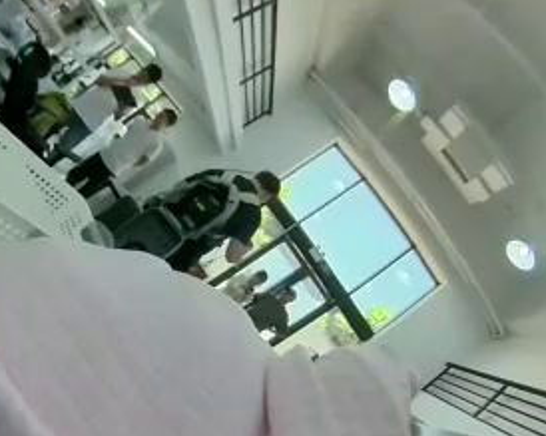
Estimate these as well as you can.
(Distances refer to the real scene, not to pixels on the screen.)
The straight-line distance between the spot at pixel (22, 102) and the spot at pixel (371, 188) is 6.15 m.
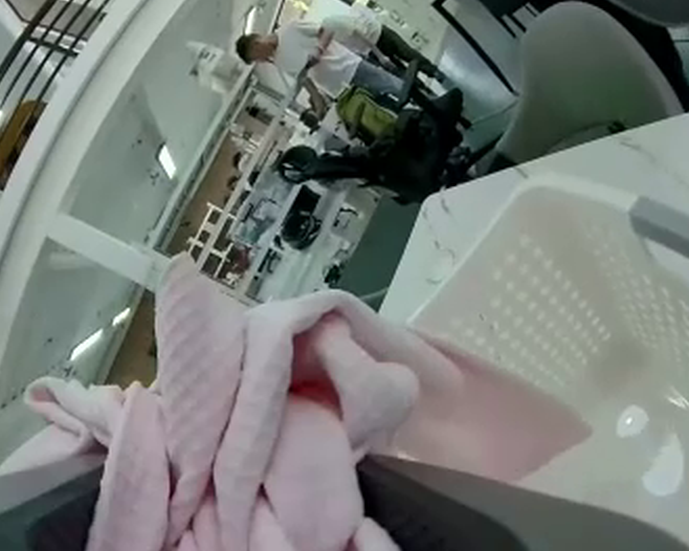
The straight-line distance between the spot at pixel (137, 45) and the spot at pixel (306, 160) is 2.12 m.
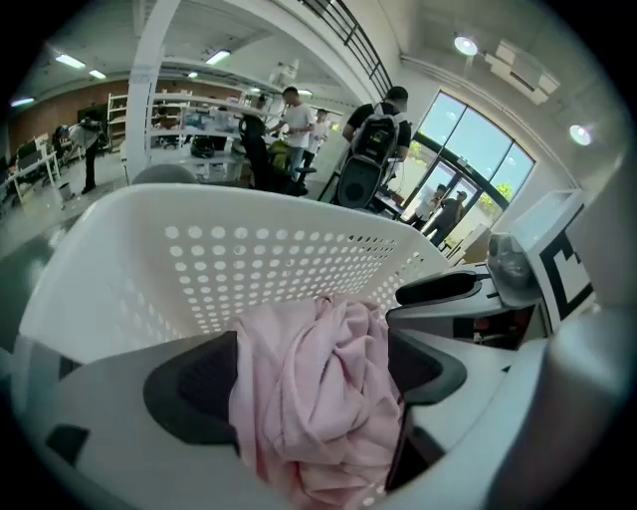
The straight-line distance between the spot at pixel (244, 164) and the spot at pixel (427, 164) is 4.93 m.
